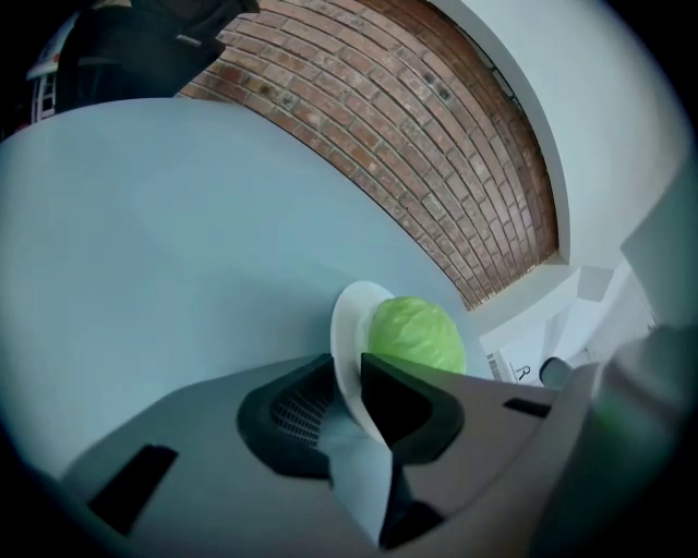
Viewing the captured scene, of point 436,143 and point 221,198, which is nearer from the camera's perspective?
point 221,198

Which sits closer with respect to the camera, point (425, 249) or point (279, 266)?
point (279, 266)

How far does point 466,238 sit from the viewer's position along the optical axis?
24.03 inches

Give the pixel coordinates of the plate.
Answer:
(349, 338)

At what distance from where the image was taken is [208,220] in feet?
0.323

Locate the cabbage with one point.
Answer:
[414, 335]

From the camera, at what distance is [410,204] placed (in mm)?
550

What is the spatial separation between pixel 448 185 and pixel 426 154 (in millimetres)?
139

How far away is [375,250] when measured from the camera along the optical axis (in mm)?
288

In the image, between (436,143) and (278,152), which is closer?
(278,152)

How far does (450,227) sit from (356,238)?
53.8 centimetres

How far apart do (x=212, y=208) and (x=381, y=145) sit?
527mm

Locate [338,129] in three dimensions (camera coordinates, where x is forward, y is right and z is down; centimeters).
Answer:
(40.4, -3.1, -45.3)

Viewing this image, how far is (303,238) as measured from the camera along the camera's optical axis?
0.168m

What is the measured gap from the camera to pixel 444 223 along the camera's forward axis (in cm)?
58.3

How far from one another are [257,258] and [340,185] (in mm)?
357

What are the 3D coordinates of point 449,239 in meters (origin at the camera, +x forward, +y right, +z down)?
(0.623, 0.428, -0.156)

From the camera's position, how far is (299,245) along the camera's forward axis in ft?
0.512

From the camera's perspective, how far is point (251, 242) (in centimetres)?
11.8
